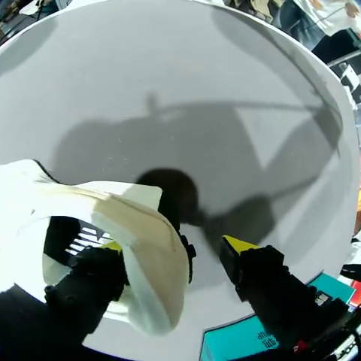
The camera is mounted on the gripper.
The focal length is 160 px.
(1) camera to the point at column 277, row 242 distance pls
(A) 1194mm
(B) 358mm
(C) 196mm
(D) 653mm
Solution: C
(2) which one closer to camera, the point at column 198, row 121 or the point at column 292, row 212?
(A) the point at column 292, row 212
(B) the point at column 198, row 121
Solution: B
(3) Depth estimate for the point at column 214, row 289, please.
(A) 91mm
(B) 180mm
(C) 46mm
Solution: B
(4) Range to the point at column 210, row 182?
(A) 169mm
(B) 250mm
Solution: A
(5) please estimate depth for the point at column 179, row 195
(A) 84mm
(B) 163mm
Solution: B
(6) Please report the distance between the lens and the point at column 179, row 193.
(A) 163mm
(B) 423mm
(C) 263mm
Solution: A
